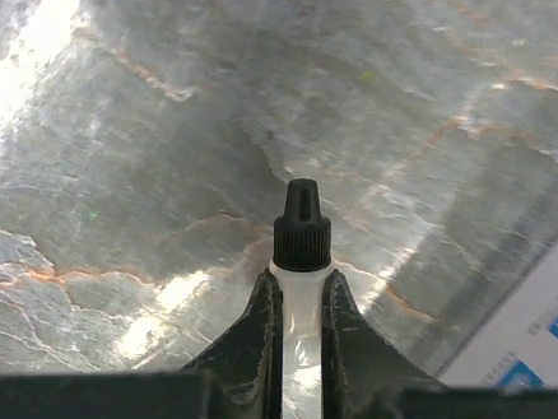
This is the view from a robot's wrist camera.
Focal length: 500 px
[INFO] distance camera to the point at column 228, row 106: 14.5 centimetres
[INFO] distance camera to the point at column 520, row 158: 17.3 centimetres
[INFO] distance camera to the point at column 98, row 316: 15.8 centimetres
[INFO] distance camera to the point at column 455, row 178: 17.0 centimetres
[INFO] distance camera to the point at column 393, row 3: 14.5 centimetres
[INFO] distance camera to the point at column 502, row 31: 15.5 centimetres
